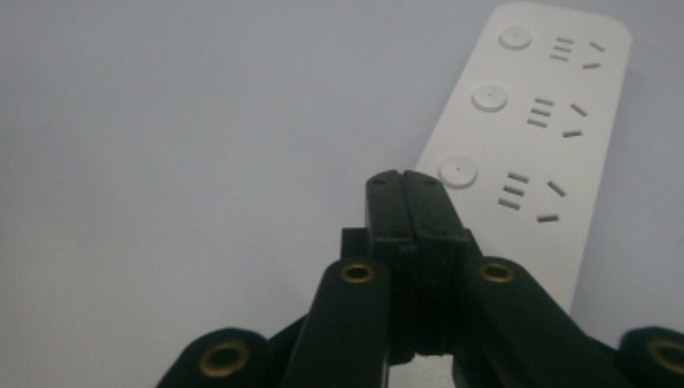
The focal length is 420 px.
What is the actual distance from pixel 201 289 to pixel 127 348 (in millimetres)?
36

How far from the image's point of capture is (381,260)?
3.07 inches

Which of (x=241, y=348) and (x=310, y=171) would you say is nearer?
(x=241, y=348)

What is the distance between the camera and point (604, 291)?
6.29 inches

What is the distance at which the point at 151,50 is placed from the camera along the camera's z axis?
0.275 meters

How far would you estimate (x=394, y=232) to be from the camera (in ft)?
0.260

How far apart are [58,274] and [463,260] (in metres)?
0.197

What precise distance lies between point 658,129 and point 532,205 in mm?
103

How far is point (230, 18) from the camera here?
0.929ft

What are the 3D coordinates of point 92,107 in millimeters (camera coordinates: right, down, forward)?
(-151, -52, 254)

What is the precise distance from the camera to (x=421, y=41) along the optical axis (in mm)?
246

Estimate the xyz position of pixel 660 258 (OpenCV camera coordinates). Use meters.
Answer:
(0.128, 0.026, 0.163)

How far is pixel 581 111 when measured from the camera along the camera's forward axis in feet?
0.543

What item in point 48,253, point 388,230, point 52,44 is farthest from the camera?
point 52,44

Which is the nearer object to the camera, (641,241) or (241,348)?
(241,348)

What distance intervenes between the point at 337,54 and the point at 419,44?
50 millimetres

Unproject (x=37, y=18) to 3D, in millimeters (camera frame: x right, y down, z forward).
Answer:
(-230, -133, 314)

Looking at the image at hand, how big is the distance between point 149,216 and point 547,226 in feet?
0.584

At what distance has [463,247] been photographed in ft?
0.249

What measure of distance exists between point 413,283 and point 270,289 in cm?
11.4

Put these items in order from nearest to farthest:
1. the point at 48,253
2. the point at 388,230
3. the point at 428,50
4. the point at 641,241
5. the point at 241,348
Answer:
the point at 241,348, the point at 388,230, the point at 641,241, the point at 48,253, the point at 428,50

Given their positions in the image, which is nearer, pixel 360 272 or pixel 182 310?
pixel 360 272

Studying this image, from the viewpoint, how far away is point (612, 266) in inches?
6.46
